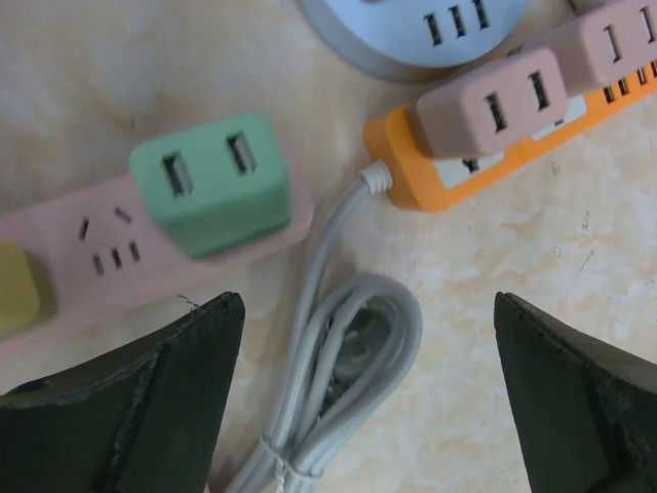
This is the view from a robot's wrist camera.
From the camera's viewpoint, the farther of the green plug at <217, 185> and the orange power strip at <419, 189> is the orange power strip.
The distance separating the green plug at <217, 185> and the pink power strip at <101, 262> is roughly 65 mm.
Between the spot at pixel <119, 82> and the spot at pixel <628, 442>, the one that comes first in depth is the spot at pixel <628, 442>.
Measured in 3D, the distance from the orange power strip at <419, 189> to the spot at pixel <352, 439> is 135 mm.
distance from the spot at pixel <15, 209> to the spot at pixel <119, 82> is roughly 65 mm
